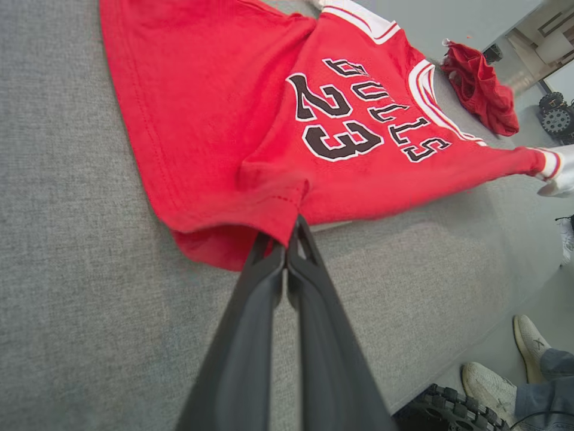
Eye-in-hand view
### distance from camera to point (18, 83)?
approximately 0.142 m

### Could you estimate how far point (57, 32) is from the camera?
approximately 0.164 m

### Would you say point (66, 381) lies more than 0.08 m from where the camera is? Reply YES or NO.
YES

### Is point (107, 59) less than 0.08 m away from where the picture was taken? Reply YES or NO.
NO

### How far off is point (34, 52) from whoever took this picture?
approximately 0.152 m

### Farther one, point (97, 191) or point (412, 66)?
point (412, 66)

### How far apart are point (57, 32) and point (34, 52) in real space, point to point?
approximately 0.023 m

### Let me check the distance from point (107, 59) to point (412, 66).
approximately 0.373 m

